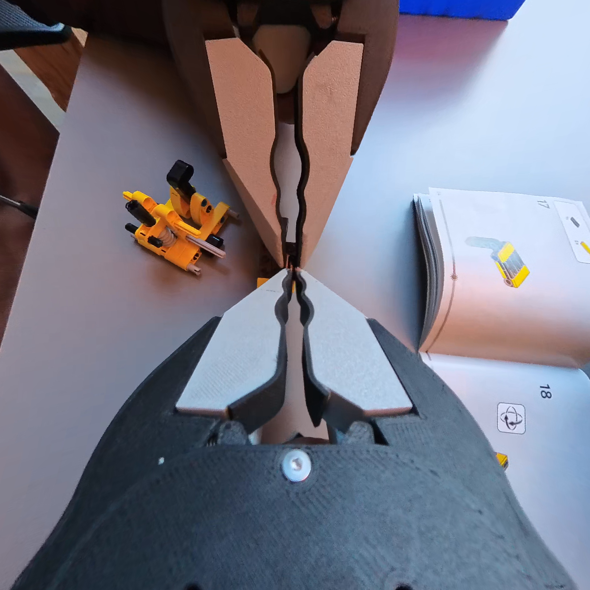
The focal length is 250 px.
Operator: Let me know the depth of the spot at pixel [239, 231]. No need to be exact.
Robot: 7 inches
Operator: Measure the straight-line distance from the spot at pixel [405, 178] to the spot at pixel [491, 168]. No need to be exact.
Robot: 3 inches
Operator: Please estimate how far the spot at pixel [583, 332] lies from the spot at pixel [53, 450]. No need to be exact.
Robot: 12 inches
Operator: Out of the spot at pixel [491, 168] and the spot at pixel [92, 281], which one is the farther away?
Robot: The spot at pixel [491, 168]
Operator: Based on this photo, what's the distance between the spot at pixel [141, 234] and the spot at pixel [92, 281]? No need to be exact.
Robot: 2 inches
Operator: the spot at pixel [53, 450] vs the spot at pixel [405, 178], which is further away
Robot: The spot at pixel [405, 178]
Operator: Compute the depth of the spot at pixel [141, 234] in camera coordinates. No need to be exact.
Robot: 6 inches
